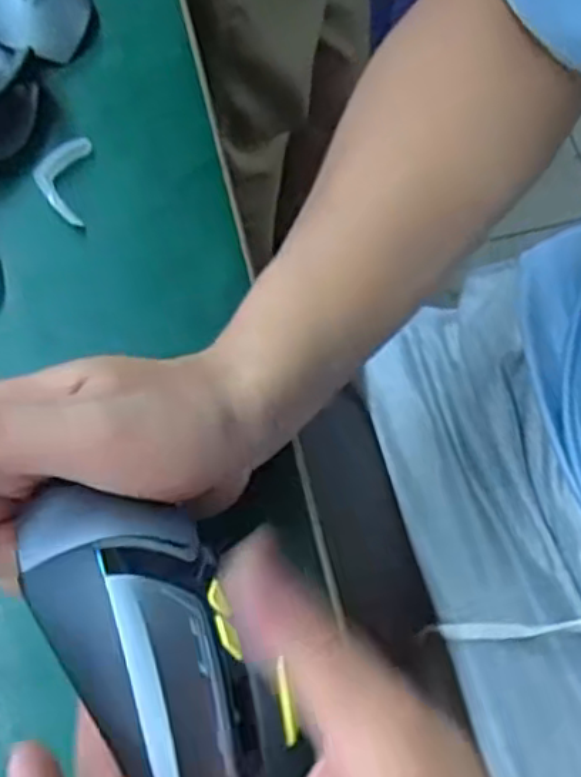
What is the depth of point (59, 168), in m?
0.394
